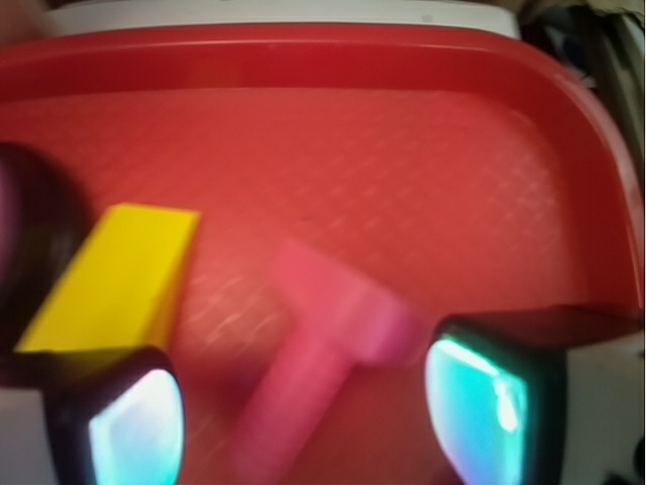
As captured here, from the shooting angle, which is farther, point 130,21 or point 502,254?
point 130,21

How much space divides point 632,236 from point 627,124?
64 millimetres

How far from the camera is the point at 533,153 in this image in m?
0.130

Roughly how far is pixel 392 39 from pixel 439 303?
0.331 feet

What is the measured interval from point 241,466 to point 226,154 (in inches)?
4.41

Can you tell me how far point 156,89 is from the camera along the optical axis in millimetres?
142

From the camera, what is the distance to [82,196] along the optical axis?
12.8 cm

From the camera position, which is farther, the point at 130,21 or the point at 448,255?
the point at 130,21

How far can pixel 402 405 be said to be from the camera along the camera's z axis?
10.9 cm

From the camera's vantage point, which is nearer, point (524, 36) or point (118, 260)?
point (118, 260)

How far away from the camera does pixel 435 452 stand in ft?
0.345

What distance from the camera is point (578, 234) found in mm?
121

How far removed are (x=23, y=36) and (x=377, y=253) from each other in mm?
184

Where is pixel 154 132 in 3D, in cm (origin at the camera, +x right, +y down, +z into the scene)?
(-6.4, -4.8, 13.7)

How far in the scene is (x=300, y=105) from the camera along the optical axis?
0.138 metres

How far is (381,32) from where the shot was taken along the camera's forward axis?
0.124 metres

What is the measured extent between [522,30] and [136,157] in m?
0.187

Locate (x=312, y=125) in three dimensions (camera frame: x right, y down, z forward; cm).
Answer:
(0.2, -5.0, 13.6)

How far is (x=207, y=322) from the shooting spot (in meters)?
0.117

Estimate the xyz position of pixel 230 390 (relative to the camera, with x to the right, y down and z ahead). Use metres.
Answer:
(-0.026, 0.048, 0.111)

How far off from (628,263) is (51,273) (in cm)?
19.6
